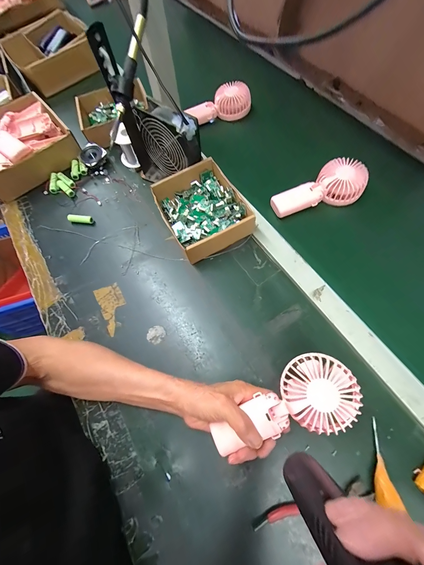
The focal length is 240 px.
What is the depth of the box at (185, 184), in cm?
45.1
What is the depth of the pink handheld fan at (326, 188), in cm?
45.3
